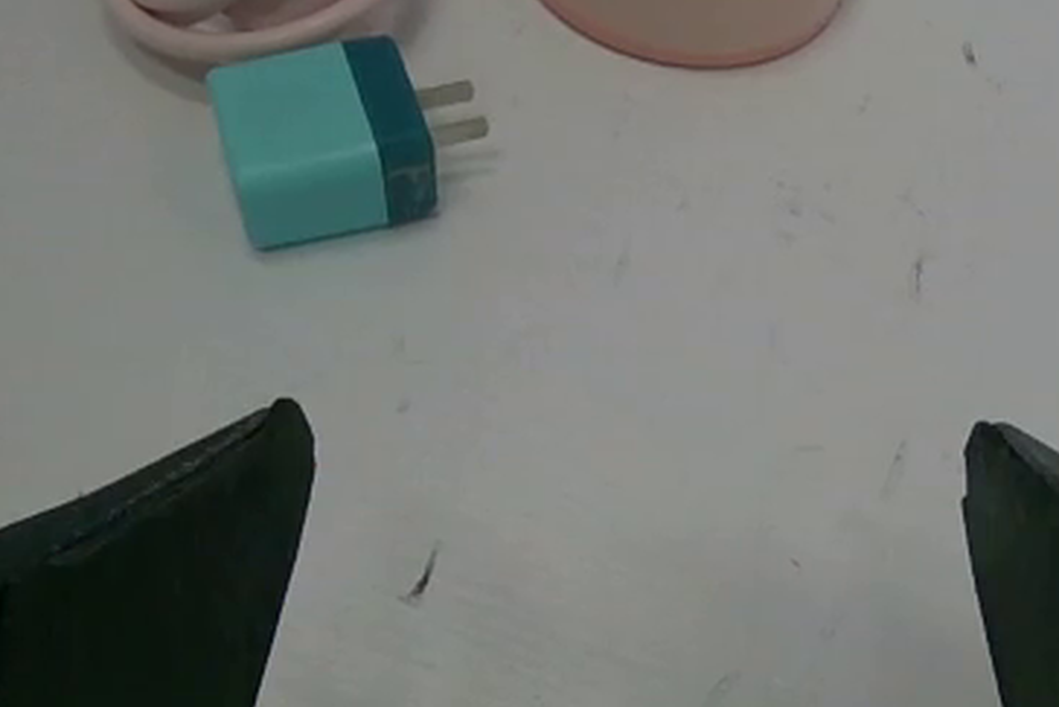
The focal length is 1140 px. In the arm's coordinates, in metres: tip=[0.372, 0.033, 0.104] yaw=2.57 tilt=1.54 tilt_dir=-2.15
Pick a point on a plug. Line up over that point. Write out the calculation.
Plug: at (330, 141)
Spot straight below the gripper: (568, 681)
Error right in the image ≈ -0.064 m
Error up in the image ≈ 0.106 m
Image right, in the arm's axes = (cos(yaw), sin(yaw)) = (cos(2.57), sin(2.57)) = (-0.841, 0.541)
Image up, in the arm's axes = (-sin(yaw), cos(yaw)) = (-0.541, -0.841)
Move = error right × image right + error up × image up = -0.064 × (-0.841, 0.541) + 0.106 × (-0.541, -0.841) = (-0.004, -0.124) m
Goal = tip + move = (0.372, 0.033) + (-0.004, -0.124) = (0.368, -0.091) m
Length of the move = √((-0.004)² + (-0.124)²) = 0.124 m
Lined up to begin with (within 0.02 m)? 0.124 ≥ 0.02, so no
